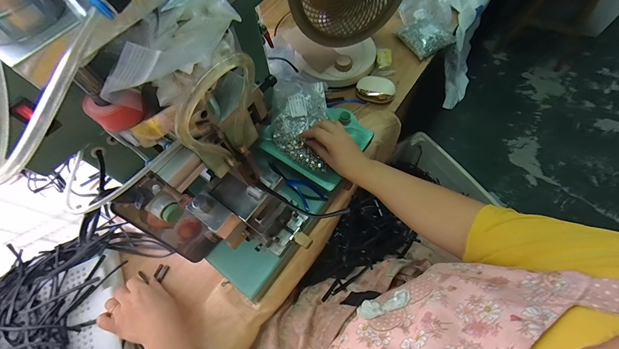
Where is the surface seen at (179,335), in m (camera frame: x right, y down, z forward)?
(-0.187, 0.232, 0.393)

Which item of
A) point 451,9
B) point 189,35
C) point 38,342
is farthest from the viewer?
point 451,9

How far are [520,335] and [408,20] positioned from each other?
766 millimetres

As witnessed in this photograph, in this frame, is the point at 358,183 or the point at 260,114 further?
the point at 358,183

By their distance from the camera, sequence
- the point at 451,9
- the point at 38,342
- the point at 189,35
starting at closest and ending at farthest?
the point at 189,35, the point at 38,342, the point at 451,9

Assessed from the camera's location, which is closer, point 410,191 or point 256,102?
point 256,102

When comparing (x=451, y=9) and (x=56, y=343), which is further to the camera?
(x=451, y=9)

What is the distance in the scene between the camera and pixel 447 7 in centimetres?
73.5

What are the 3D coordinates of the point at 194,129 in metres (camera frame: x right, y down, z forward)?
(-0.102, -0.040, 0.241)

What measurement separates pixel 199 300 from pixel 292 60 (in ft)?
1.901

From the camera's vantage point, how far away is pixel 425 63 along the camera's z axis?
0.681 m

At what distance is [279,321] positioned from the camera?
1.602 feet

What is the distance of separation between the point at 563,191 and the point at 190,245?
163.9 cm

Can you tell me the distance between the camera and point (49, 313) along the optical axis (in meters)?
0.434

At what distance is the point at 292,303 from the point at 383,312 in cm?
25.1

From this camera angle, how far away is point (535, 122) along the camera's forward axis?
1.527 meters

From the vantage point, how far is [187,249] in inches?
17.06

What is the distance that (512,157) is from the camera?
1.417 m

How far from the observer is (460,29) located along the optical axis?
76.1 cm

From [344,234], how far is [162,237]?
344mm

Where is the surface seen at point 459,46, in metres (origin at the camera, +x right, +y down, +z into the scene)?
(0.425, -0.361, 0.771)

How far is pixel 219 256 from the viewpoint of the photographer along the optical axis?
1.497ft

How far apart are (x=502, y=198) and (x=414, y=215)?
1.128 metres
